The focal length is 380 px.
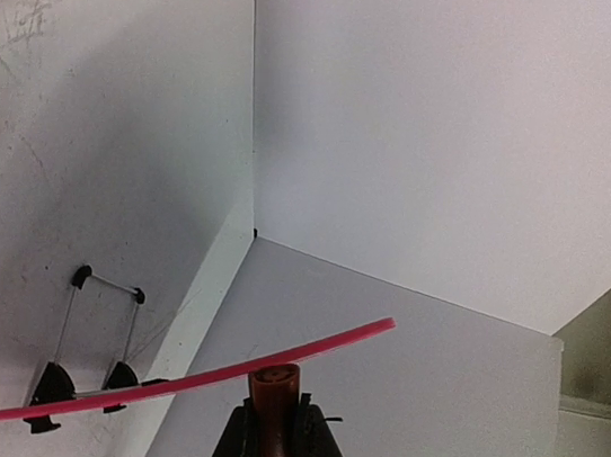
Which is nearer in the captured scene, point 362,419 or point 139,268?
point 139,268

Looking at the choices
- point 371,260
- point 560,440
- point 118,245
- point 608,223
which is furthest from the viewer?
point 560,440

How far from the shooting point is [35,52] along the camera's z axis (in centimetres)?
18.8

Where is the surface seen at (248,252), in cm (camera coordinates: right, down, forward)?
(-15.4, 6.6, 102.7)

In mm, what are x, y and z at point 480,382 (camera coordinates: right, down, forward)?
(463, 400, 881)

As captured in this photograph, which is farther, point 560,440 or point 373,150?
point 560,440

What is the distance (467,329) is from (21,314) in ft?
3.308

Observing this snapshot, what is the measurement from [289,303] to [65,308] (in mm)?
682

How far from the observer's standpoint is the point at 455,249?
840 millimetres

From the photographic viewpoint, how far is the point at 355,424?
0.794m

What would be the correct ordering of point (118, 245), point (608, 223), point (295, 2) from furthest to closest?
point (608, 223)
point (295, 2)
point (118, 245)

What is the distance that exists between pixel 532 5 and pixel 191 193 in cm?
55.9

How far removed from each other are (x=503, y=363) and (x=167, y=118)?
100.1cm

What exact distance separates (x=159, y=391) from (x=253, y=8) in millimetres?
518

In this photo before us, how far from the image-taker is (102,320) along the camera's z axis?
0.384 m

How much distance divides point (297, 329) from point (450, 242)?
419mm

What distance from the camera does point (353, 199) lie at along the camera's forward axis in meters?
0.829

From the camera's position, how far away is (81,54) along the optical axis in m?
0.231

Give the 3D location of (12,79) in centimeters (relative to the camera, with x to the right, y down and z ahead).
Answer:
(-18.3, -9.5, 17.9)

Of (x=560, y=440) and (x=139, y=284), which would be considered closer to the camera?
(x=139, y=284)

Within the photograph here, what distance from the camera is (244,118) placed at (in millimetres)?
635

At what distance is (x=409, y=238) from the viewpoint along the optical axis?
86.1 centimetres

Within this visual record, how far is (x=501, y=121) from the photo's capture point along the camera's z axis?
22.29 inches
